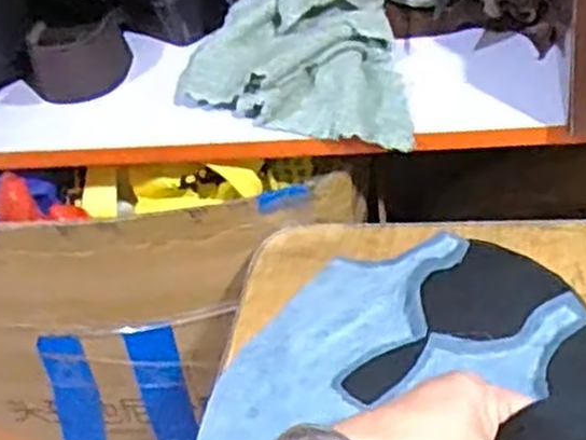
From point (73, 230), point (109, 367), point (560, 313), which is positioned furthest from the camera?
point (109, 367)

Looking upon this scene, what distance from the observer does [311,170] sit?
0.729 m

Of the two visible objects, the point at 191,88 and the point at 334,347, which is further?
the point at 191,88

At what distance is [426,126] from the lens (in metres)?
0.634

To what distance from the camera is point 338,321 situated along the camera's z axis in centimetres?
59.1

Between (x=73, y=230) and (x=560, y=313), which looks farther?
(x=73, y=230)

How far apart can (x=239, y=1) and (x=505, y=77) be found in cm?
23.7

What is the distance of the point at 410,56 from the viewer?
700mm

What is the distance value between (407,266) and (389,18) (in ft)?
0.802

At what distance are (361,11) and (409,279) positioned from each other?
248mm

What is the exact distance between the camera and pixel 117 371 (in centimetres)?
80.3

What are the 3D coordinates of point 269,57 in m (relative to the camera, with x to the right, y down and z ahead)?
(-0.018, -0.131, 0.684)

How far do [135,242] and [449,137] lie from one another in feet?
0.888

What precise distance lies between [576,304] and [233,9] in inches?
15.12

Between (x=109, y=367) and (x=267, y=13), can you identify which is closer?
(x=267, y=13)

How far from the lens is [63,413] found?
0.845 meters

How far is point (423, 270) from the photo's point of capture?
61.6 cm

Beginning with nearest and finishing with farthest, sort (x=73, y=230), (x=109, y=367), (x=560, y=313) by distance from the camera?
(x=560, y=313) < (x=73, y=230) < (x=109, y=367)

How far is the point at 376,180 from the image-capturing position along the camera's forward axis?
819mm

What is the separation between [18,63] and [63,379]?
294 mm

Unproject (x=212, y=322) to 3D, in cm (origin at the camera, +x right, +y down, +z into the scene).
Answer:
(-7.2, 9.3, 76.4)

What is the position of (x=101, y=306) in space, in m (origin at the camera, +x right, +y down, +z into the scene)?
(-0.167, 0.077, 0.755)

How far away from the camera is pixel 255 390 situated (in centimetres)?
55.4
